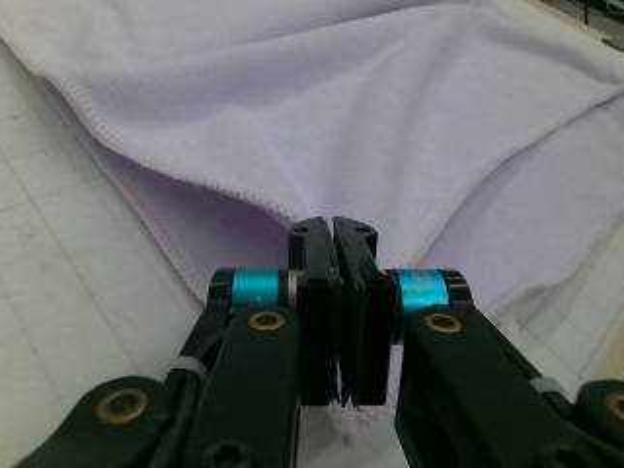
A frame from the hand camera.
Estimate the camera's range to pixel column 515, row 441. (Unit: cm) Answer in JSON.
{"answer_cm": 5.0}
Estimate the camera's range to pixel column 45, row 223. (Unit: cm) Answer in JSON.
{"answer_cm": 14.1}
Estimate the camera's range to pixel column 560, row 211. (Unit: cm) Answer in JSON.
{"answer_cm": 21.5}
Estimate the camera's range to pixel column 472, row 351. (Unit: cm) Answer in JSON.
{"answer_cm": 6.7}
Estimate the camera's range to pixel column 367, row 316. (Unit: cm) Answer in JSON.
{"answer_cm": 7.8}
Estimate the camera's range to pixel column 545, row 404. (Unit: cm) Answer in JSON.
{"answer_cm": 5.4}
